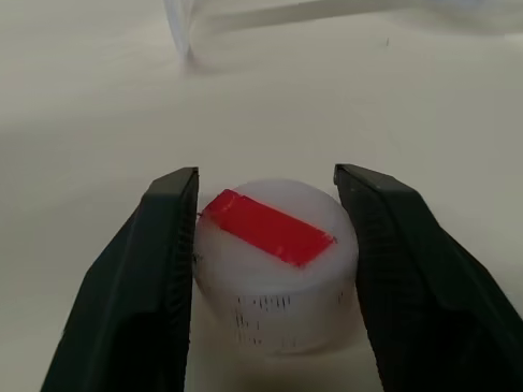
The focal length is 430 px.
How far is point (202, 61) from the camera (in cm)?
16.7
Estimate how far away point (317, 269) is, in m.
0.08
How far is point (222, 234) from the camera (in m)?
0.09
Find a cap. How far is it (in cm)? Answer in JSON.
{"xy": [275, 280], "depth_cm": 7.7}
